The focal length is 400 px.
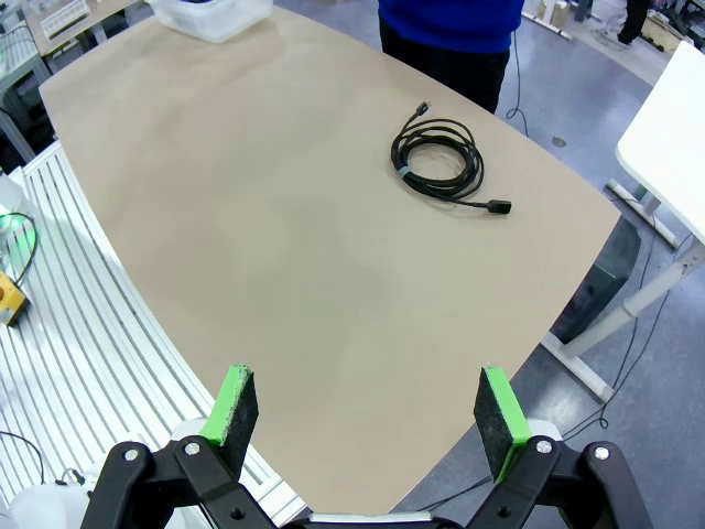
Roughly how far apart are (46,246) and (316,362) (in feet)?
2.228

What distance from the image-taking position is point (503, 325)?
444 mm

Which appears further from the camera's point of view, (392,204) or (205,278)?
(392,204)

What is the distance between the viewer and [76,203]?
0.718 m

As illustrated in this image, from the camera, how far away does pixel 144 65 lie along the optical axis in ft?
2.335

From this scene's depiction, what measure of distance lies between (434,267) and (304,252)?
0.160 metres

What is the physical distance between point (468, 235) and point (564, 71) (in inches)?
97.57

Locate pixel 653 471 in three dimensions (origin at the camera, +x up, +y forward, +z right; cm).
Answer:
(-73.3, 104.3, 110.6)

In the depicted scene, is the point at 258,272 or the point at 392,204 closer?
the point at 258,272

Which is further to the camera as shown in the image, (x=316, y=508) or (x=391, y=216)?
(x=391, y=216)

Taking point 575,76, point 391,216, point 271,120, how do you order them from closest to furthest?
point 391,216
point 271,120
point 575,76

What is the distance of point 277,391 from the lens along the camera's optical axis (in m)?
0.410

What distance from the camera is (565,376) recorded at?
1255 millimetres

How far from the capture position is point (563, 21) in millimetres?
2560

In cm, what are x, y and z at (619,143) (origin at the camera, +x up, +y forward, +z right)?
(24.7, 61.8, 50.6)

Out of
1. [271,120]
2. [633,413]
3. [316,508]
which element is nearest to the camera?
[316,508]

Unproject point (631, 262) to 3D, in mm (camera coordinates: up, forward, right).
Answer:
(31, 1009, 839)

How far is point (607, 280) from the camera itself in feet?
3.327

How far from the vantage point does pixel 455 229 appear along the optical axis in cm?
50.3

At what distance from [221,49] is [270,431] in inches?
29.32

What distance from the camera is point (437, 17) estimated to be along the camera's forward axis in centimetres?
66.1

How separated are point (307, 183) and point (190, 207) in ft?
0.559

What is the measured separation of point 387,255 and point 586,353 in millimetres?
1189
